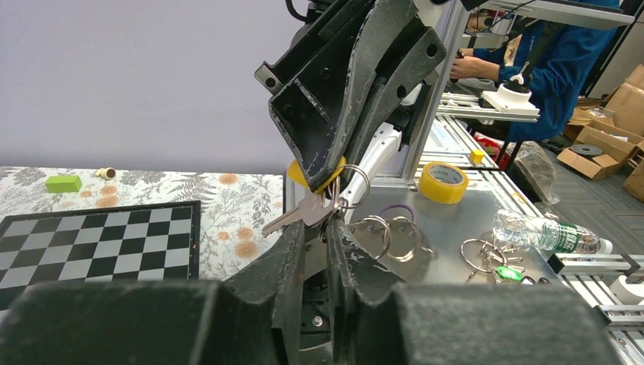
If the robot picked up the tape roll, would it need to carry it left or right to reach the bottle? Format: JSON
=> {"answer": "right"}
Is the bottle too wide for the robot's fingers, which open to 4 centimeters? Format: JSON
=> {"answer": true}
Does the tape roll span more than 4.3 centimeters in width? Format: JSON
=> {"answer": true}
